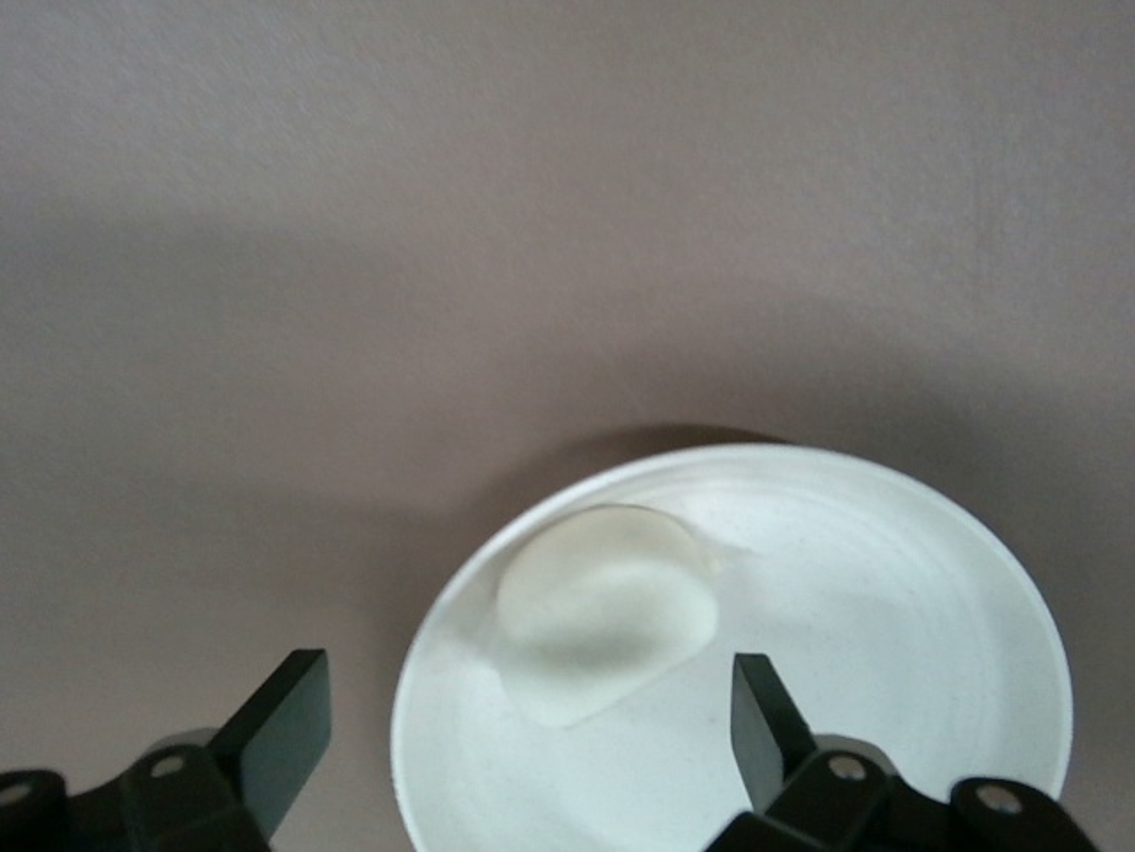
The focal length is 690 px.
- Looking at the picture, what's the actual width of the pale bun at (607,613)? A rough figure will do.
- 71 millimetres
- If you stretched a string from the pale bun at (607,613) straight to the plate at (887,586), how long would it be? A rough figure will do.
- 86 millimetres
